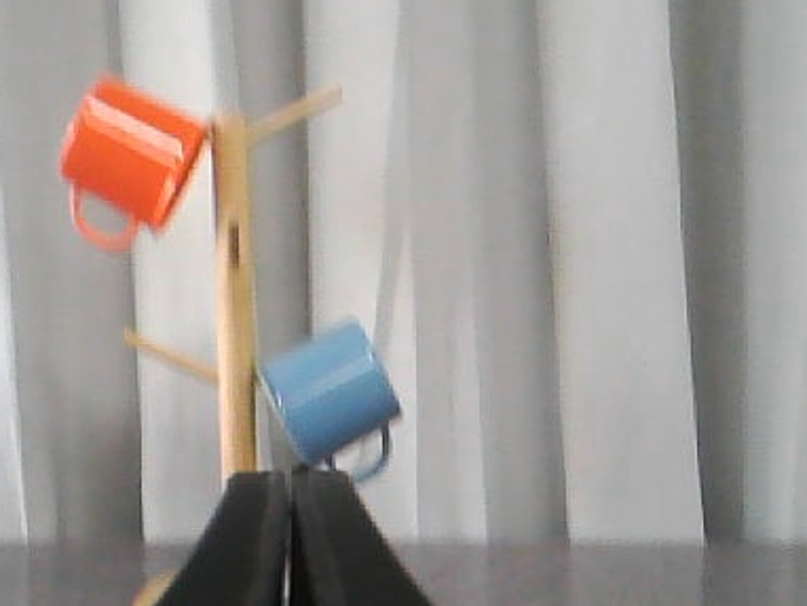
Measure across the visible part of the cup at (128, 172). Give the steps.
Real span ≈ 7.3 cm
Edge pixels: (64, 140), (177, 197)
Apparent span = sqrt((177 - 64)^2 + (197 - 140)^2) = 127 px
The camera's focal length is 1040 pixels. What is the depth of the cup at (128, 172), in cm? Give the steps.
Depth = focal length * real span / apparent span = 1040 * 7.3 / 127 = 59.8 cm
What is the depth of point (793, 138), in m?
0.727
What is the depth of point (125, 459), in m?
0.825
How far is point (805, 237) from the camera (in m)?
0.729
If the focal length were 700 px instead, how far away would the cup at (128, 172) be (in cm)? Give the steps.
Depth = focal length * real span / apparent span = 700 * 7.3 / 127 = 40.2 cm
